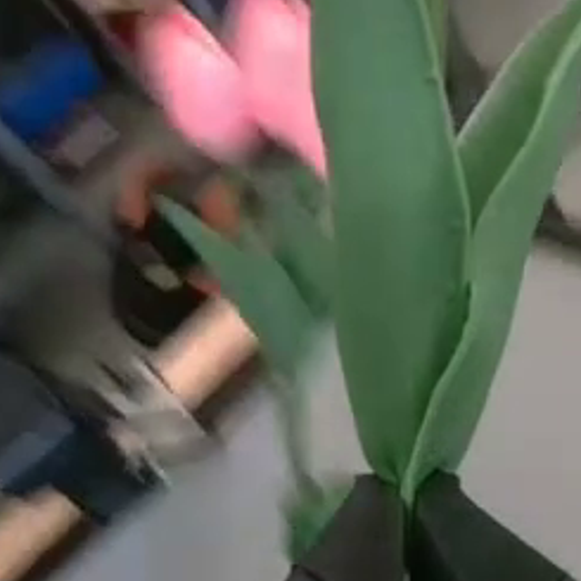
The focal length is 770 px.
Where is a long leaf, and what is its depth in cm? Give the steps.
Position in the image: (378, 91)
Opposite edges: (333, 212), (463, 200)
Size in pixels = sqrt((463 - 333)^2 + (212 - 200)^2) = 131 px
Real size ≈ 1.7 cm
Depth = focal length * real size / size in pixels = 770 * 1.7 / 131 = 10.0 cm
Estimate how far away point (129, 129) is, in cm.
385.9
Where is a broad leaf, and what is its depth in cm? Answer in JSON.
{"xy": [257, 285], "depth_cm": 31.3}
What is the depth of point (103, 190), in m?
3.456
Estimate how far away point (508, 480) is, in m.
0.461
